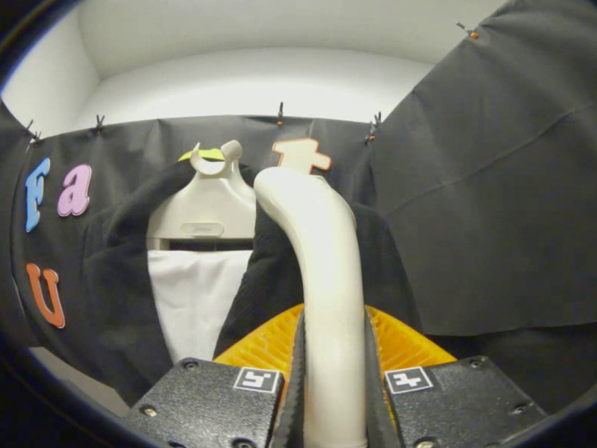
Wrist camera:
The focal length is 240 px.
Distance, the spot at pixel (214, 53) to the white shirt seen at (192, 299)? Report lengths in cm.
169.5 cm.
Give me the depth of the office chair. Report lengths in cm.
Not in frame.
